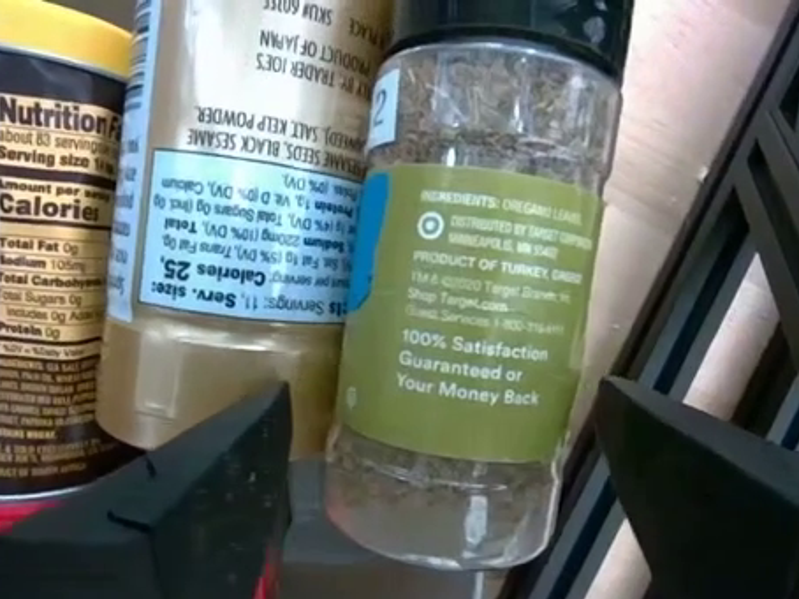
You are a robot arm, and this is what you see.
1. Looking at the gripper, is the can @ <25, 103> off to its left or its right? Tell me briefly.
That's left.
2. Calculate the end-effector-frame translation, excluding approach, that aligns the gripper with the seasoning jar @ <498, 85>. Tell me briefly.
Move 0.2 in to the right and 2.3 in up.
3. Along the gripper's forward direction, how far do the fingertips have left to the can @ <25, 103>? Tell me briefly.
Roughly 1.0 in.
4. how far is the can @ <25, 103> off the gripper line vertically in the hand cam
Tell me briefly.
It's 2.2 in up.
